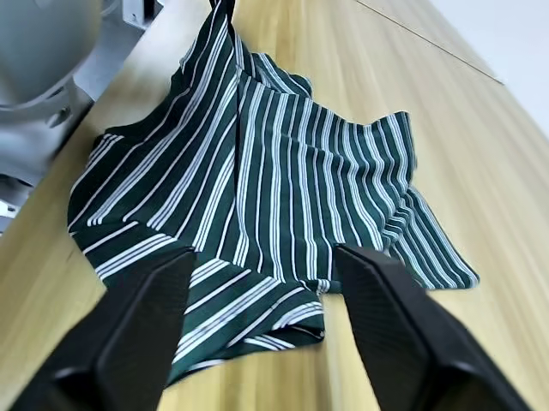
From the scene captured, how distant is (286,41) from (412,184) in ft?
1.06

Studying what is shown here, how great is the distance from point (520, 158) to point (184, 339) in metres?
0.68

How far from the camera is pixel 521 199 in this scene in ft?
1.39

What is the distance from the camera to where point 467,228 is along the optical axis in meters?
0.33

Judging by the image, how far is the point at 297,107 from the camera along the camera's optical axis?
0.33 meters

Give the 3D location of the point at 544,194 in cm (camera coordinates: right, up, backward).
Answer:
(48.7, 4.7, -46.3)

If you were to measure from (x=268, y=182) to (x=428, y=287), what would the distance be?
7.28 inches

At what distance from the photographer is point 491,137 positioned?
1.724 ft

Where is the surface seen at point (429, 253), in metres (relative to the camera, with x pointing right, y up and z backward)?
(0.166, -0.035, -0.280)

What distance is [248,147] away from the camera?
261 mm

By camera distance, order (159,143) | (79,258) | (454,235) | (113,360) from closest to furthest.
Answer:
(113,360) < (79,258) < (159,143) < (454,235)

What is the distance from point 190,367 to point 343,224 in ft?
0.57

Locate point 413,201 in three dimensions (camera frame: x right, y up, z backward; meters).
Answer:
(0.168, 0.023, -0.315)

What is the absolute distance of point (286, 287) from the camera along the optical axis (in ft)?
0.65

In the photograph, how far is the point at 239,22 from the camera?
0.43m

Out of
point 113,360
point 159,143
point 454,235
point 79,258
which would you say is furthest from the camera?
point 454,235

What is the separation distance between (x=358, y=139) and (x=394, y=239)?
146 mm

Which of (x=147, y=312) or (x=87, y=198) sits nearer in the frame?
(x=147, y=312)

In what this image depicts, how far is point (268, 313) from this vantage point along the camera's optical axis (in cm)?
18.3

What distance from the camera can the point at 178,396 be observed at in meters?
0.15

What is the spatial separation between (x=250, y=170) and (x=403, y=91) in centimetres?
42.6

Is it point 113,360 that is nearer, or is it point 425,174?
point 113,360

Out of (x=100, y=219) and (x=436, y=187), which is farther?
(x=436, y=187)
